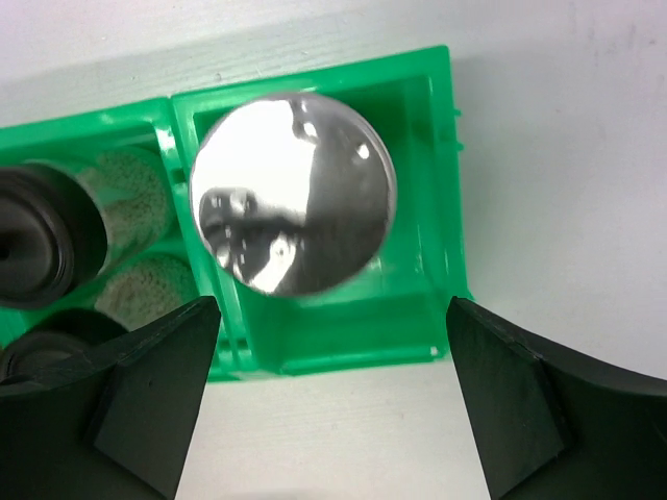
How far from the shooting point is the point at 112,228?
0.192 metres

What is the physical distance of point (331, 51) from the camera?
23.8 centimetres

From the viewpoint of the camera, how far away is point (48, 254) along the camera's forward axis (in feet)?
0.542

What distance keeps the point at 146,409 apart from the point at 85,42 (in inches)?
9.70

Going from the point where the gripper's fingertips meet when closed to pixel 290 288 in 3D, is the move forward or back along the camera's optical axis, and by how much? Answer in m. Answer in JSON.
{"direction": "back", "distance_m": 0.024}

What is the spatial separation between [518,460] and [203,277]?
0.514 ft

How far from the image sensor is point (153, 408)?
98mm

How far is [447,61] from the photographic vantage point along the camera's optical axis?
16.6 cm

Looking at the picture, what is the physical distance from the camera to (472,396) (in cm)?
12.1

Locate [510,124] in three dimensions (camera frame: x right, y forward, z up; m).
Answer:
(0.107, 0.242, 0.074)

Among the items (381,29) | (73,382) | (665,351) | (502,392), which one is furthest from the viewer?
(665,351)

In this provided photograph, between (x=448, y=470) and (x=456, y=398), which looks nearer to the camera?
(x=456, y=398)

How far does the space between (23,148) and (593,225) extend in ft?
1.046

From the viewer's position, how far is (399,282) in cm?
27.7

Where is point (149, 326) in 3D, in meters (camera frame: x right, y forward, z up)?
(-0.049, 0.111, -0.021)

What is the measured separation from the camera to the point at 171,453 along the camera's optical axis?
4.26 inches

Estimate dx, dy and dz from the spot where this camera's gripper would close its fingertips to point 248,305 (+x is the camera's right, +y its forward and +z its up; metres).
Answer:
(-0.042, 0.065, -0.009)

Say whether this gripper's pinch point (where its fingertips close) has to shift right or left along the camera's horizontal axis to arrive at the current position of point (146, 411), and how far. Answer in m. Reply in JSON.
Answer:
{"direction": "left", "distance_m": 0.043}

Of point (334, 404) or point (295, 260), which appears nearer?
point (295, 260)

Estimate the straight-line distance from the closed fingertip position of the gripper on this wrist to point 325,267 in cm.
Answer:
3.1

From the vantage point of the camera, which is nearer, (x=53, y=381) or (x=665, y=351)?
(x=53, y=381)

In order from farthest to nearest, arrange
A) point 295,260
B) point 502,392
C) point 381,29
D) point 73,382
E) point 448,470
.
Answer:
1. point 448,470
2. point 381,29
3. point 295,260
4. point 502,392
5. point 73,382

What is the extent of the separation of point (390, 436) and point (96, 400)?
28.6 cm

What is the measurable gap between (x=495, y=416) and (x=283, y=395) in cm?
23.6

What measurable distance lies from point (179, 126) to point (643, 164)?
26.2 cm

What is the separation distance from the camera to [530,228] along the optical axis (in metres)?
0.260

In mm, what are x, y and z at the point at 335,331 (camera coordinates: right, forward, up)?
(3, 273, -55)
